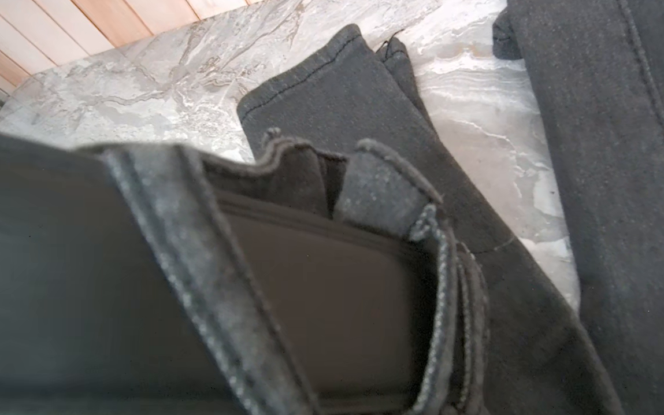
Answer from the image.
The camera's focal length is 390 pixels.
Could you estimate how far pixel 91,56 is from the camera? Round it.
The camera is separated from pixel 91,56 by 0.55 metres.
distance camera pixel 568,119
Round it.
The range from the camera to pixel 568,119 is 0.16 metres.
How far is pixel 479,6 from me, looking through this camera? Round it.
Pixel 479,6 sits 0.25 metres from the camera.
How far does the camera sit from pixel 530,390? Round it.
From where the picture was taken, pixel 530,390 is about 0.12 metres away.
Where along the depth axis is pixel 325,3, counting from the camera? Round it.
Measured from the camera, pixel 325,3 is 0.34 metres away.
